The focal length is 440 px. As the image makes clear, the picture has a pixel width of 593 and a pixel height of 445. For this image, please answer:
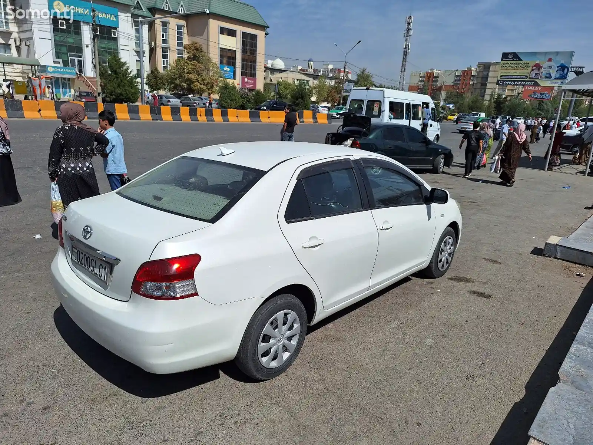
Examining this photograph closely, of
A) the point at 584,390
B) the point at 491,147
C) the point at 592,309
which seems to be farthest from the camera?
the point at 491,147

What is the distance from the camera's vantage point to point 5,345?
11.0 feet

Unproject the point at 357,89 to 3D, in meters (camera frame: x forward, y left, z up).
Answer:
(18.62, -2.58, 5.63)

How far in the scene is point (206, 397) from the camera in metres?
2.93

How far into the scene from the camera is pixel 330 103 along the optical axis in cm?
7756

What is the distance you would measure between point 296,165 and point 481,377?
7.01 ft

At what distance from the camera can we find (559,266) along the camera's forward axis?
5973mm

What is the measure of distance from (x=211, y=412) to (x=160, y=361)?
0.52m

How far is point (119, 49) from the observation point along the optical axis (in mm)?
57875

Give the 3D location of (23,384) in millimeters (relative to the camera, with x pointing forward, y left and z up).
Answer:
(2938, 1831, -1088)

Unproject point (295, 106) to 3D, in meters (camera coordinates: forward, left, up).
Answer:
(44.97, 0.13, 11.85)

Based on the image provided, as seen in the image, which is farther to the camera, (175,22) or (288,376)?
(175,22)

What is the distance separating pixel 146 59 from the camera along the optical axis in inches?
2635

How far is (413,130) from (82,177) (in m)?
10.4

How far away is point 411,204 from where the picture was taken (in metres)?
4.36

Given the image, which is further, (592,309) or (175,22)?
(175,22)

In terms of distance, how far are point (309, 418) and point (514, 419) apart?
4.47 ft

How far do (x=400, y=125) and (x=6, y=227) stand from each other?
408 inches

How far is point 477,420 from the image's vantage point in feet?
9.40

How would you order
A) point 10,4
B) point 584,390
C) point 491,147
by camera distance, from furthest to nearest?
point 10,4 → point 491,147 → point 584,390

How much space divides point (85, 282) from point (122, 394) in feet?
2.57

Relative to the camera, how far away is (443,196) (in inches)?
181

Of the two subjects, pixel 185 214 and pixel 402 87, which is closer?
pixel 185 214
